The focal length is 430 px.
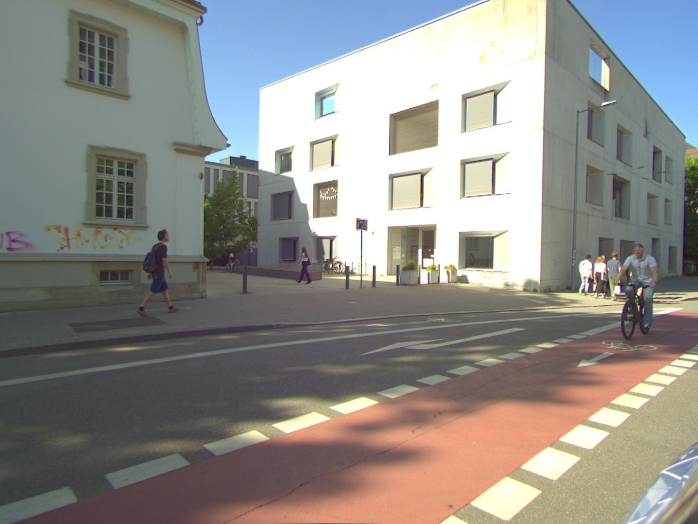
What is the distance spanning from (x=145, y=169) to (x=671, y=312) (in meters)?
15.6

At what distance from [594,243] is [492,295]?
10.7 m

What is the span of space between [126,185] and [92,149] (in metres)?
1.16

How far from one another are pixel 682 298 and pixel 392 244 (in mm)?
13992

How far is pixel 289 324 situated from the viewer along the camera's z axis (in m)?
9.60

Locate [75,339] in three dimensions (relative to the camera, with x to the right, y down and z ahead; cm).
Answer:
(-458, 125, 705)

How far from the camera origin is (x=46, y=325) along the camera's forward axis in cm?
794

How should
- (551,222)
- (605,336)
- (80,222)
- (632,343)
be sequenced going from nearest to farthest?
(632,343)
(605,336)
(80,222)
(551,222)

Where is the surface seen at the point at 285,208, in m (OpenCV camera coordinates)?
(-5.13, -4.10, 34.54)

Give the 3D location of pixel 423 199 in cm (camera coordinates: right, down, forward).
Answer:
(428, -344, 2508)

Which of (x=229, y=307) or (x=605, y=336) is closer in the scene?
(x=605, y=336)

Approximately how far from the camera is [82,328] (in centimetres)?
784

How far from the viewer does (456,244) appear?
22.9 meters

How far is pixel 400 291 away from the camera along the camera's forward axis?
16535mm

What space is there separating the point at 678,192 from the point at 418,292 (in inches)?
1294

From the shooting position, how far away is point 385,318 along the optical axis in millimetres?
10949

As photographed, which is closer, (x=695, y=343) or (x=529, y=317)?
(x=695, y=343)

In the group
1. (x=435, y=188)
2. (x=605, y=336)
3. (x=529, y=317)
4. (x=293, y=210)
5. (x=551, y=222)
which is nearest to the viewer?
(x=605, y=336)

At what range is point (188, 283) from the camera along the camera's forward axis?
1222 cm

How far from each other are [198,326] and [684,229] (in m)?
44.5

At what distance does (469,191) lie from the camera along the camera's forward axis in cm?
2263

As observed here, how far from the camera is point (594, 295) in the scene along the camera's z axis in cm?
1878

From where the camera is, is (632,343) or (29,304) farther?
(29,304)
